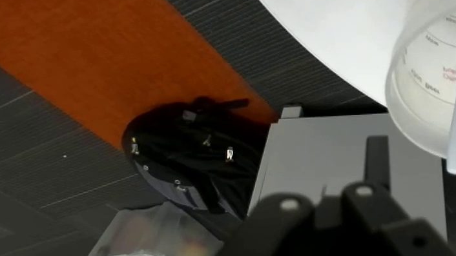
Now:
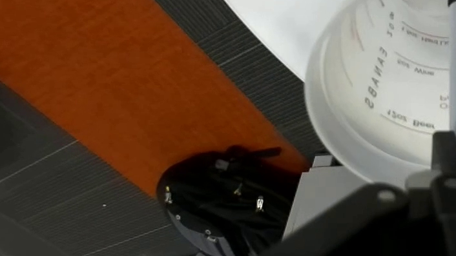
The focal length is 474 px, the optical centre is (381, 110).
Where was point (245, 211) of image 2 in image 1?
[215, 162]
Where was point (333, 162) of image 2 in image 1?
[302, 114]
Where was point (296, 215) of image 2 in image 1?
[266, 166]
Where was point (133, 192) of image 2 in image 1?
[95, 143]
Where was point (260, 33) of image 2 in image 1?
[273, 7]
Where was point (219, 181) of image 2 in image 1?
[187, 132]
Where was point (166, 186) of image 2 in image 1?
[133, 137]
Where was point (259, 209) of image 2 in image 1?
[229, 159]
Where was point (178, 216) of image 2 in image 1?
[146, 167]
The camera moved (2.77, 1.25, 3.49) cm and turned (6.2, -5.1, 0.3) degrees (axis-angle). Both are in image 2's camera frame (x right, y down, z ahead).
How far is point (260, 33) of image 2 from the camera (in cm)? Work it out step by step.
In image 1: (273, 7)
Lens distortion: small
Without the rotation = (273, 7) rotated by (-6.2, 5.1, -0.3) degrees = (318, 61)
Parallax in x = 318 - 260 = 58 px
Pixels from centre = 318 - 381 = -63 px
Depth = (focal length × move right - pixels from centre × move ahead) / parallax = (474 × 2.77 - (-63) × 3.49) / 58 = (1312.98 - (-219.87)) / 58 = 1532.85 / 58 = 26.4 cm
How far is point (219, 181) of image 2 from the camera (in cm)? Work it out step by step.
In image 1: (187, 132)
Lens distortion: small
Without the rotation = (187, 132) rotated by (-6.2, 5.1, -0.3) degrees = (233, 183)
Parallax in x = 233 - 219 = 14 px
Pixels from centre = 233 - 381 = -148 px
Depth = (focal length × move right - pixels from centre × move ahead) / parallax = (474 × 2.77 - (-148) × 3.49) / 14 = (1312.98 - (-516.52)) / 14 = 1829.5 / 14 = 130.7 cm
